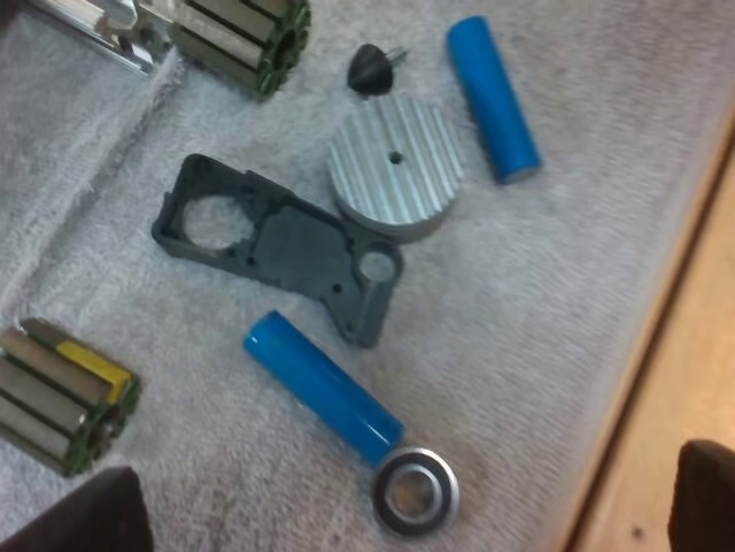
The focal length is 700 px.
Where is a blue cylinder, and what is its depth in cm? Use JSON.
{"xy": [476, 56], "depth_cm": 26.4}
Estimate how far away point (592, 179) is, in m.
0.269
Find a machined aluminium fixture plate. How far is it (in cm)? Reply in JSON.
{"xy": [394, 154], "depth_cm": 24.3}
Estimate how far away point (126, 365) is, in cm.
25.2
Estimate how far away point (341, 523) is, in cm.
24.3
